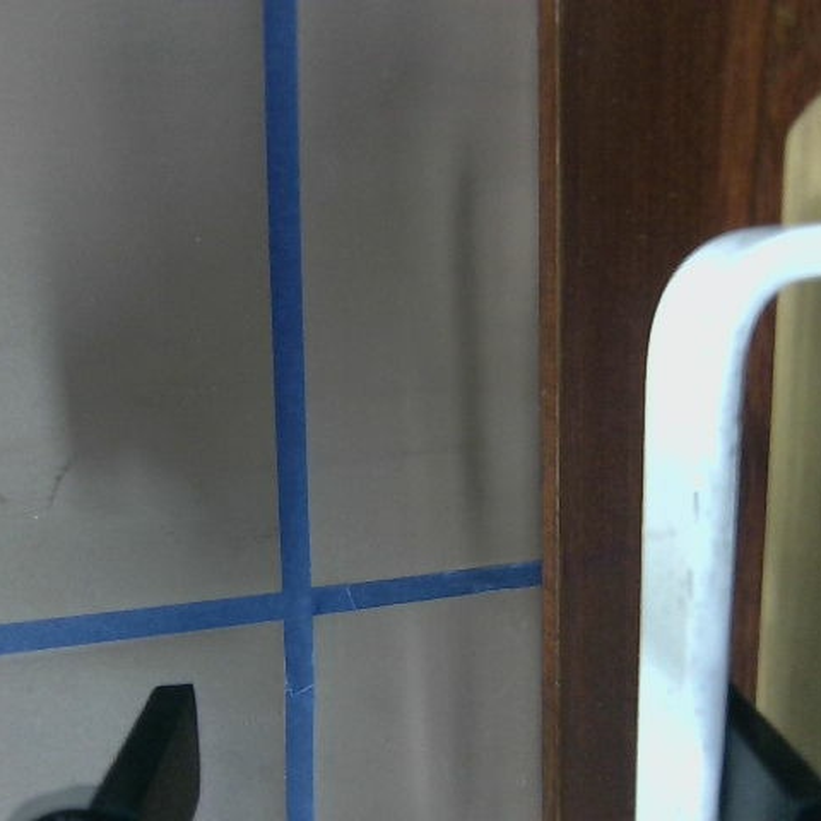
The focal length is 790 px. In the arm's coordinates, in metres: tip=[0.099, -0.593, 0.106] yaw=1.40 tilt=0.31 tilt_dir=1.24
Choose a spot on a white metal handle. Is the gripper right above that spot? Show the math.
White metal handle: pixel (717, 295)
Going straight down, the gripper lands at: (310, 536)
Offset right in the image ~ 0.035 m
Offset up in the image ~ 0.080 m
Image right, in the arm's axes = (cos(yaw), sin(yaw)) = (cos(1.40), sin(1.40)) = (0.170, 0.985)
Image up, in the arm's axes = (-sin(yaw), cos(yaw)) = (-0.985, 0.170)
Move = offset right * image right + offset up * image up = 0.035 * (0.170, 0.985) + 0.080 * (-0.985, 0.170) = (-0.073, 0.048) m
Goal = tip + move = (0.099, -0.593) + (-0.073, 0.048) = (0.026, -0.545) m
Distance to move = sqrt((-0.073)**2 + 0.048**2) = 0.087 m
Lined up (within 0.02 m)? 0.087 >= 0.02, so no
